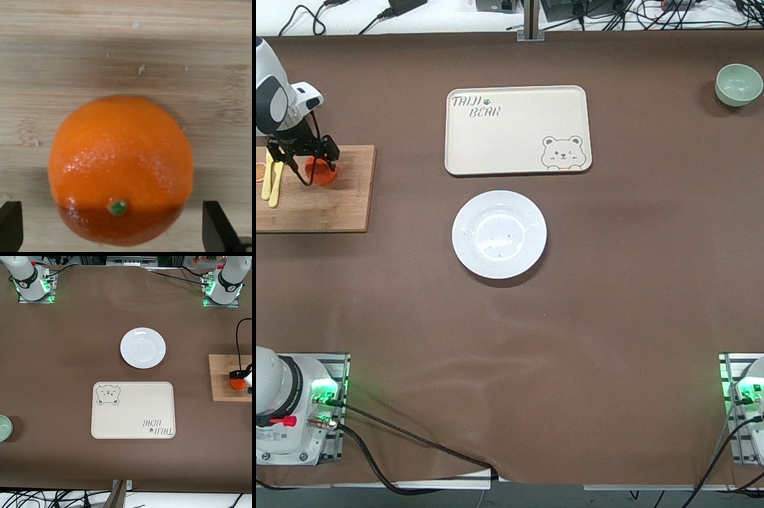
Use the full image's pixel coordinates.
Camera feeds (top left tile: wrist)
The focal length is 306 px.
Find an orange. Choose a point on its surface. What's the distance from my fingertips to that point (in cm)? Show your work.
Where the fingertips would meet: at (113, 207), depth ≈ 16.4 cm
Orange: at (119, 168), depth ≈ 13.5 cm
Ahead = object depth − fingertip depth = 13.5 − 16.4 = -2.9 cm
Right of the fingertips ≈ 0.5 cm
Down from the fingertips ≈ -2.8 cm
Total distance = √(ahead² + right² + down²) = √((-2.9)² + 0.5² + (-2.8)²) = 4.1 cm
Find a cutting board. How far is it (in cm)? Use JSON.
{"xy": [249, 98], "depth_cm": 17.8}
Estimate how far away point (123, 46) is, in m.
0.172
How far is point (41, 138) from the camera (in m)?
0.188
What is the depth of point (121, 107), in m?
0.155
